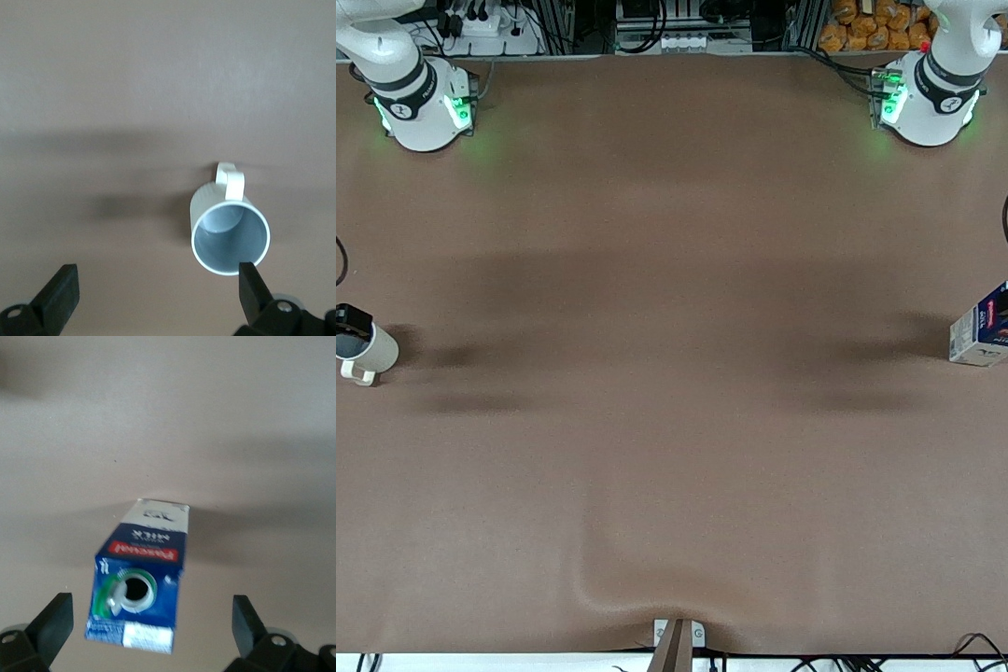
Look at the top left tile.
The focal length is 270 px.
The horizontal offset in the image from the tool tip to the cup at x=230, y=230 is 8cm right.
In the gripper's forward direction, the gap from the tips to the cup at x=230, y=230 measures 19cm.
